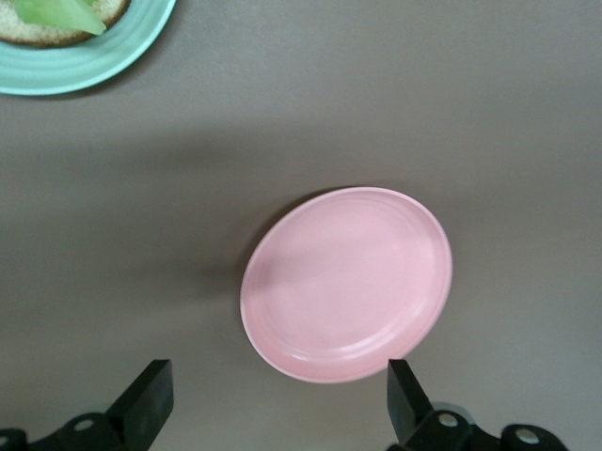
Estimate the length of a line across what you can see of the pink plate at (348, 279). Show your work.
True size ≈ 19.6 cm
Edge pixels: (252, 342), (440, 225)
Size in the image = √((440 − 252)² + (342 − 225)²) = 221 px
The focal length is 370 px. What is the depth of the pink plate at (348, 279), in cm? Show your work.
Distance from the camera = focal length × true size / size in the image = 370 × 19.6 / 221 = 32.8 cm
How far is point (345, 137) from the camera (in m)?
0.298
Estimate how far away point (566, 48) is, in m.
0.317
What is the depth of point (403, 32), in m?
0.279
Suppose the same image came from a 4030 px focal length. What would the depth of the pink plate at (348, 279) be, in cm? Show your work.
Distance from the camera = focal length × true size / size in the image = 4030 × 19.6 / 221 = 357.4 cm
